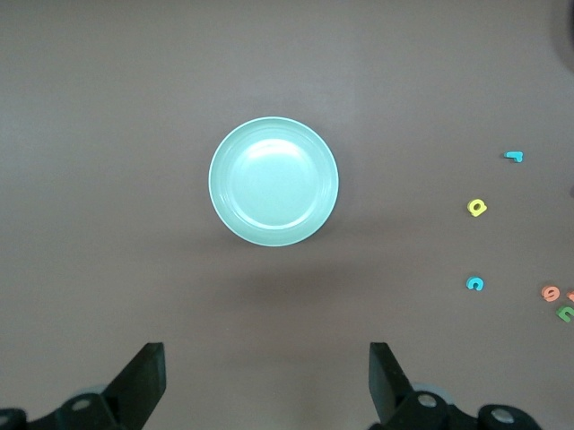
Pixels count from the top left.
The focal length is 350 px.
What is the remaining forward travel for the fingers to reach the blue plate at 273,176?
Approximately 390 millimetres.

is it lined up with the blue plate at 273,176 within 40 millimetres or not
No.

